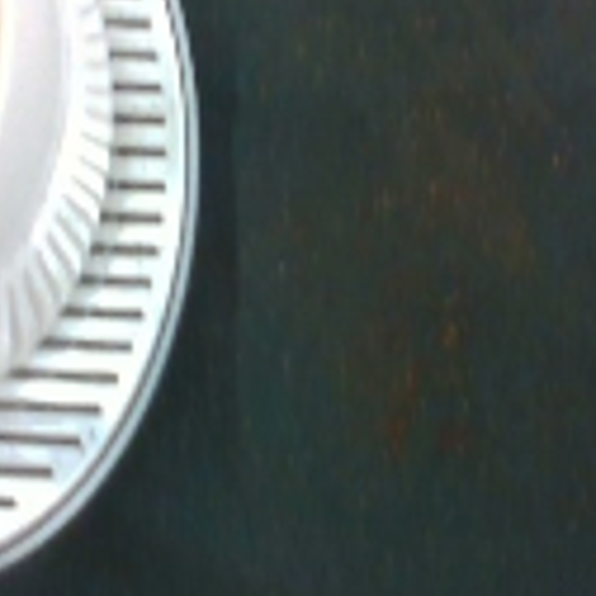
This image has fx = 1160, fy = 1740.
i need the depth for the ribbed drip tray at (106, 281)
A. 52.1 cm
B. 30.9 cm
B
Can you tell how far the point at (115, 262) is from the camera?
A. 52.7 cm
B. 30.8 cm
B
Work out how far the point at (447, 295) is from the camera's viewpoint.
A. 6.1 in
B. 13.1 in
B
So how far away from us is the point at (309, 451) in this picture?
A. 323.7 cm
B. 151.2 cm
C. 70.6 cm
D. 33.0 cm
D
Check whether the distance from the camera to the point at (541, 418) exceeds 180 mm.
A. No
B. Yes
B
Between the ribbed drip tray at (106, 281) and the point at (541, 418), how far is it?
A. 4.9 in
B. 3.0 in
A
